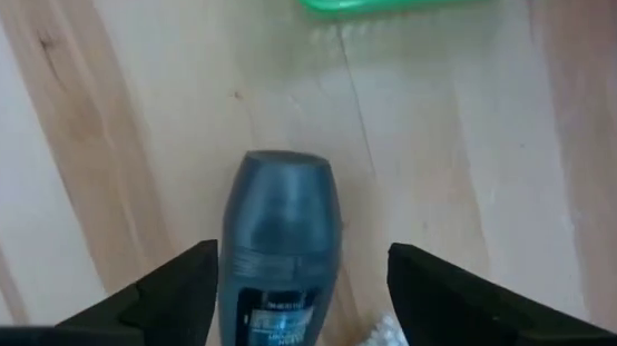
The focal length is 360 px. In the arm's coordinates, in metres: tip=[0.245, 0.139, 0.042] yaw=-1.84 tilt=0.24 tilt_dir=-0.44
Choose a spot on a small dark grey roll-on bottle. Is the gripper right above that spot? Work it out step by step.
Small dark grey roll-on bottle: pixel (280, 257)
Spot straight below the gripper: (297, 238)
Error right in the image: about -0.006 m
Error up in the image: about -0.007 m
Image right, in the arm's axes = (cos(yaw), sin(yaw)) = (cos(-1.84), sin(-1.84)) = (-0.266, -0.964)
Image up, in the arm's axes = (-sin(yaw), cos(yaw)) = (0.964, -0.266)
Move = error right * image right + error up * image up = -0.006 * (-0.266, -0.964) + (-0.007) * (0.964, -0.266) = (-0.005, 0.008) m
New position = tip + move = (0.245, 0.139) + (-0.005, 0.008) = (0.240, 0.147) m
Length of the move = sqrt((-0.005)^2 + 0.008^2) = 0.009 m
Lined up (within 0.02 m)? 0.009 < 0.02, so yes
